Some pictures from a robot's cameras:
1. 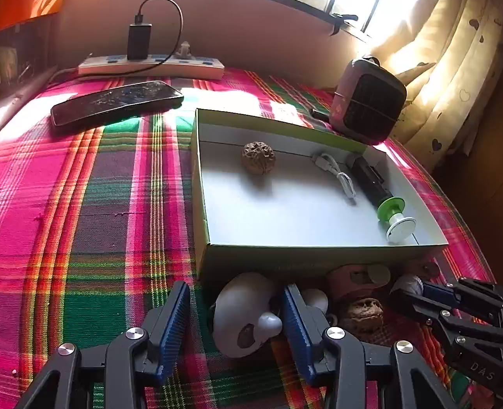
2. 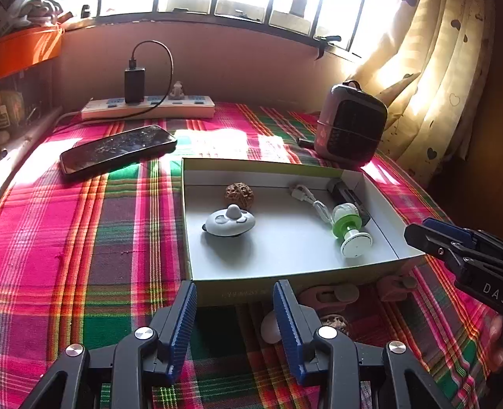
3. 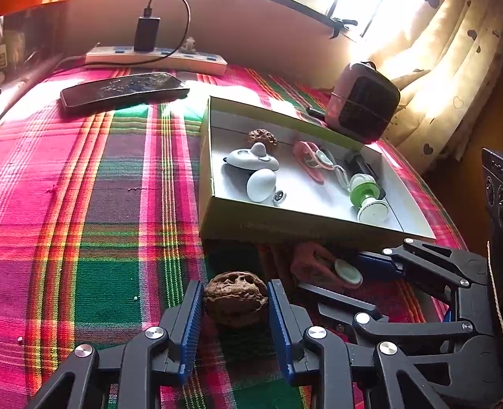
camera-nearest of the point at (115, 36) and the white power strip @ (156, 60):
The white power strip @ (156, 60)
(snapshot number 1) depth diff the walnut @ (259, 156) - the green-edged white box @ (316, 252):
74 mm
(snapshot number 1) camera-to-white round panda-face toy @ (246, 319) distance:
98 mm
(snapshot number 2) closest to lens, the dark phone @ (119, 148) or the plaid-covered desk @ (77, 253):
The plaid-covered desk
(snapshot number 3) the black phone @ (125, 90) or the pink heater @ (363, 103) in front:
The black phone
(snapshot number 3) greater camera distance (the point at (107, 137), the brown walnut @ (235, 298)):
The point at (107, 137)
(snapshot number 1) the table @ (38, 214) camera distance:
120 mm
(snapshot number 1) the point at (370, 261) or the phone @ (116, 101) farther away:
The phone @ (116, 101)
